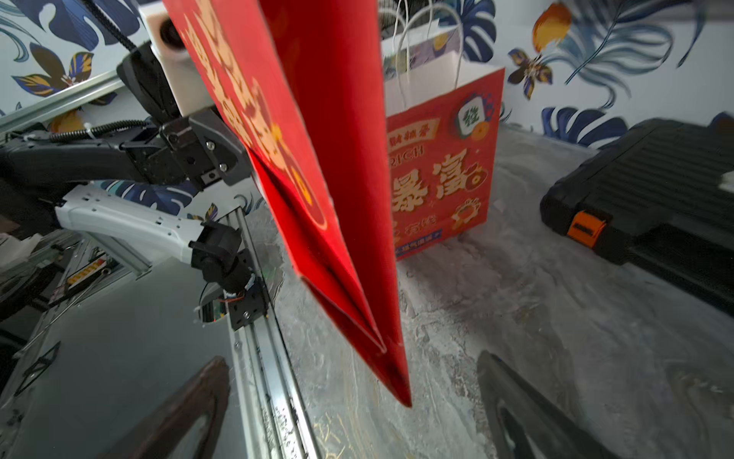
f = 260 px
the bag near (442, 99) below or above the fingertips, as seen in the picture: above
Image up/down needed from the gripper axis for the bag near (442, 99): up
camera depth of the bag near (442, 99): 32.3 cm
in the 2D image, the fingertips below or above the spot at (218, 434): above
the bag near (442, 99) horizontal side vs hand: right
